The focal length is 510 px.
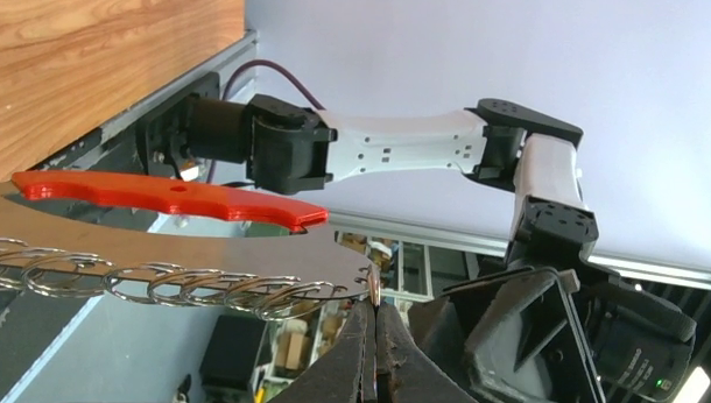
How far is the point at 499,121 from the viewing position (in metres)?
0.570

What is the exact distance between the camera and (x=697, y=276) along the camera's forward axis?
0.880m

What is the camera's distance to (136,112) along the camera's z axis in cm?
43.4

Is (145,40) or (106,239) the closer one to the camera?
(106,239)

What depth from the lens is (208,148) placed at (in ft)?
1.690

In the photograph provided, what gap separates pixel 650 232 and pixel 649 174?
0.373 ft

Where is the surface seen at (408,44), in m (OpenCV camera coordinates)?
(0.081, -0.235, 0.772)

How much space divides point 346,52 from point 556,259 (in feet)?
1.738

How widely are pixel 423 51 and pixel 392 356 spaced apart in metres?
0.736

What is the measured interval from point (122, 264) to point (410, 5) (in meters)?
0.687

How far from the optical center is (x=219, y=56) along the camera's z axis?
62.8 centimetres

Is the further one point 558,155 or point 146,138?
point 558,155

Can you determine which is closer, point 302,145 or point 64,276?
point 64,276

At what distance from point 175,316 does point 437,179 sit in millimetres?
468

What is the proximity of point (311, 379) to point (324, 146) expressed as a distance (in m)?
0.435

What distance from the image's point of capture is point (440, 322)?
213 millimetres

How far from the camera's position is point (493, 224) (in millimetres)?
880

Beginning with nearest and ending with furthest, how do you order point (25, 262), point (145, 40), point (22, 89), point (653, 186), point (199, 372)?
point (25, 262) < point (22, 89) < point (145, 40) < point (199, 372) < point (653, 186)

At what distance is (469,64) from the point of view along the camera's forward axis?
2.541 ft

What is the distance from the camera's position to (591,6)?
2.376 ft

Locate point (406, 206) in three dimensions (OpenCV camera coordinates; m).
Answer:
(0.089, 0.010, 0.878)

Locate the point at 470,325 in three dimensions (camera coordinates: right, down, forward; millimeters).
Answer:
(58, 62, 247)

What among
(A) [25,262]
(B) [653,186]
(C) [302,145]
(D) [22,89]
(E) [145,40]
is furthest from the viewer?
(B) [653,186]
